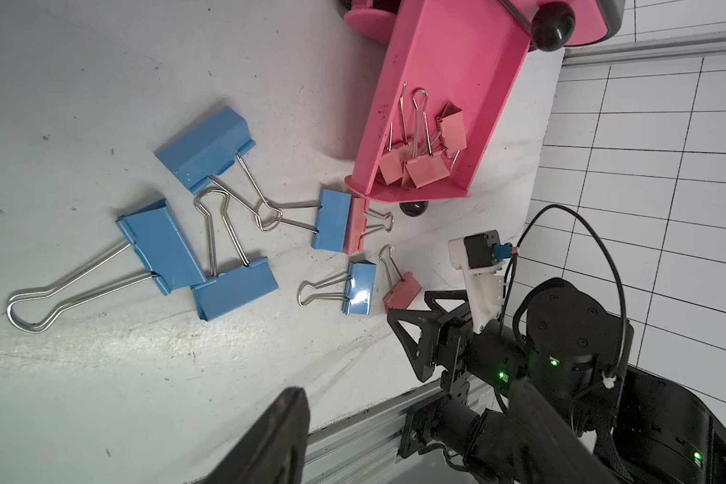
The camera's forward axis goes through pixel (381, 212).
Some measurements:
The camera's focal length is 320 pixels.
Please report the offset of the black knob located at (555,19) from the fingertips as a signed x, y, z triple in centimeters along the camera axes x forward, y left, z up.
[13.0, -11.2, 18.1]

